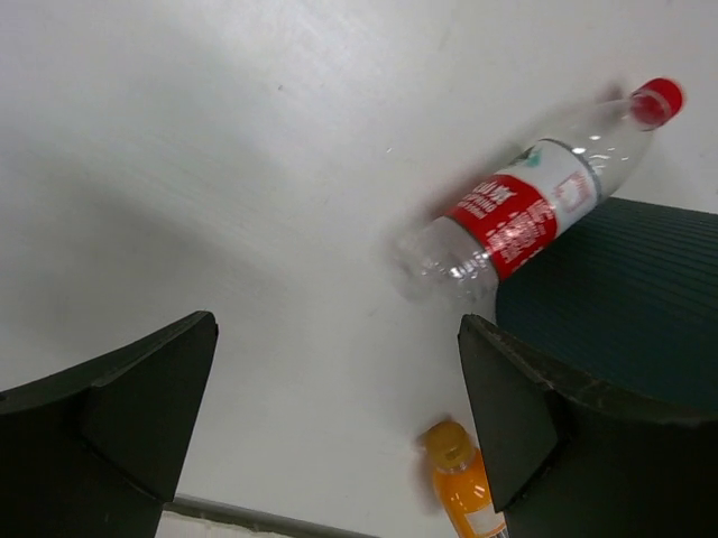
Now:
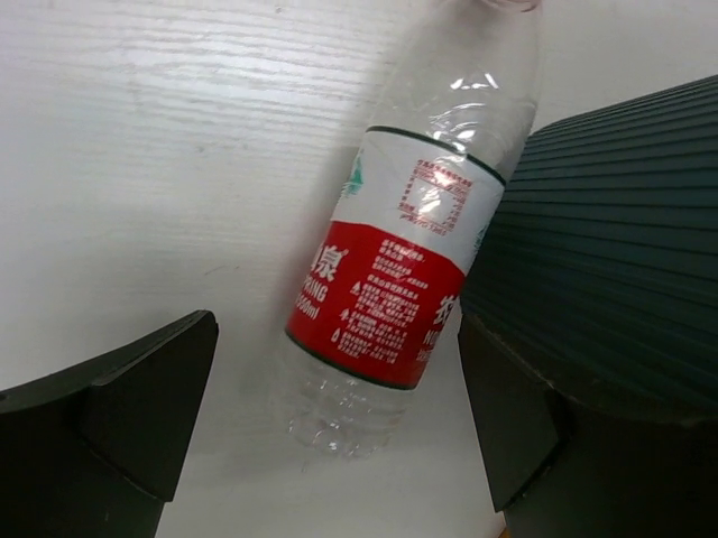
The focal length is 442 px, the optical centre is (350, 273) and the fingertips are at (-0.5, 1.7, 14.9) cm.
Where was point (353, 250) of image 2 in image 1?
[520, 195]
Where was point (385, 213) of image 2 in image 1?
[546, 187]
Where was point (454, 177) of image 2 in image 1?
[585, 189]
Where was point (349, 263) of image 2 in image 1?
[514, 201]
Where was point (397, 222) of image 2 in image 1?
[550, 194]
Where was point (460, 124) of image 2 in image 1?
[598, 165]
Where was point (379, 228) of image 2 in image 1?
[540, 192]
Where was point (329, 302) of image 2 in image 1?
[493, 214]
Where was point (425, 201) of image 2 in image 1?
[568, 192]
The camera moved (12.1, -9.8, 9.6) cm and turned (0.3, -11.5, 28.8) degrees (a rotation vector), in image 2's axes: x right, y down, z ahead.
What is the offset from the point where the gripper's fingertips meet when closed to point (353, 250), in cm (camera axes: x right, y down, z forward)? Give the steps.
Same point in image 1: (520, 195)
Lens distortion: small
With the camera's turn undone = (520, 195) rotated by (-0.3, 11.5, -28.8) degrees = (561, 88)
Parallax in x = 561 - 353 = 208 px
Pixels from centre = 561 - 350 = 211 px
Depth = (focal length × move right - pixels from centre × move ahead) / parallax = (442 × 12.1 - 211 × 9.6) / 208 = (5348.2 - 2025.6) / 208 = 3322.6 / 208 = 16.0 cm
Right of the camera = (x - centre x) × depth / focal length = (353 - 350) × 16.0 / 442 = 0.1 cm
Down from the camera = (y - centre y) × depth / focal length = (250 - 273) × 16.0 / 442 = -0.8 cm
From the fingertips = (right, down, depth) - fingertips = (0.1, -0.8, 16.0) - (-0.5, 1.7, 14.9) = (0.6, -2.5, 1.1) cm
Between the fingers? no
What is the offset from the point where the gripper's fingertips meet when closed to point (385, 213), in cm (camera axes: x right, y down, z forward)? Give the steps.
Same point in image 1: (546, 187)
Lens distortion: small
With the camera's turn undone = (546, 187) rotated by (-0.3, 11.5, -28.8) degrees = (584, 65)
Parallax in x = 584 - 385 = 199 px
Pixels from centre = 584 - 350 = 234 px
Depth = (focal length × move right - pixels from centre × move ahead) / parallax = (442 × 12.1 - 234 × 9.6) / 199 = (5348.2 - 2246.4) / 199 = 3101.8 / 199 = 15.6 cm
Right of the camera = (x - centre x) × depth / focal length = (385 - 350) × 15.6 / 442 = 1.2 cm
Down from the camera = (y - centre y) × depth / focal length = (213 - 273) × 15.6 / 442 = -2.1 cm
From the fingertips = (right, down, depth) - fingertips = (1.2, -2.1, 15.6) - (-0.5, 1.7, 14.9) = (1.7, -3.8, 0.7) cm
Between the fingers? no
